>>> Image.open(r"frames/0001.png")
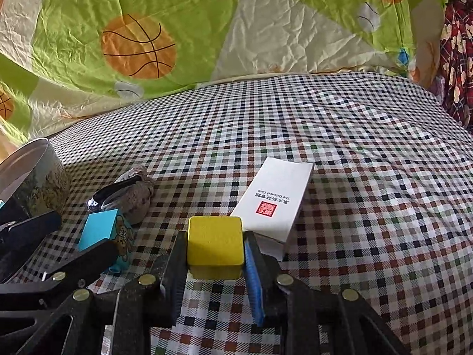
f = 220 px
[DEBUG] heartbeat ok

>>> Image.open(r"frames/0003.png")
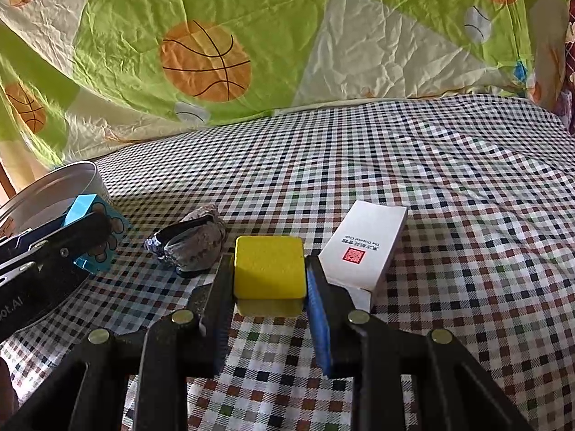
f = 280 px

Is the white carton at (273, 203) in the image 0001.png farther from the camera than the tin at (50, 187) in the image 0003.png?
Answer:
nope
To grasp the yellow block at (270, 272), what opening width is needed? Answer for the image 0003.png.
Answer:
around 0.028 m
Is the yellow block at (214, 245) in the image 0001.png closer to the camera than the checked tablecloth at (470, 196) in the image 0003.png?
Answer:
yep
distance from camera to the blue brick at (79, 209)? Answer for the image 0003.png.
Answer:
around 0.145 m
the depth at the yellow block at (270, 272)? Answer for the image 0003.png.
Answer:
around 0.106 m
